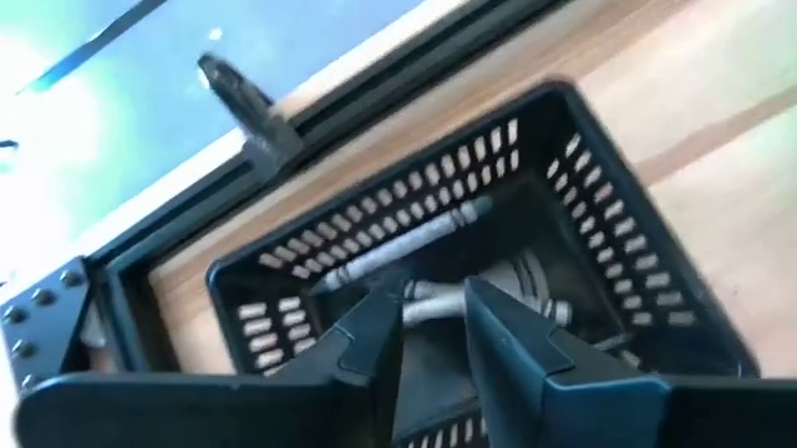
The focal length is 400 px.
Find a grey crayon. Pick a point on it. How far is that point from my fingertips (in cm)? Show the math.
Where the fingertips would meet: at (438, 297), depth ≈ 11.0 cm
Grey crayon: at (463, 215), depth ≈ 18.0 cm
Forward = object depth − fingertip depth = 18.0 − 11.0 = 7.0 cm
Right of the fingertips ≈ 1.8 cm
Down from the fingertips ≈ -2.4 cm
Distance = √(forward² + right² + down²) = √(7.0² + 1.8² + (-2.4)²) = 7.6 cm
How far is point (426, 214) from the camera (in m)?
0.179
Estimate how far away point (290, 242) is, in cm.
16.2
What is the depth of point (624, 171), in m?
0.129
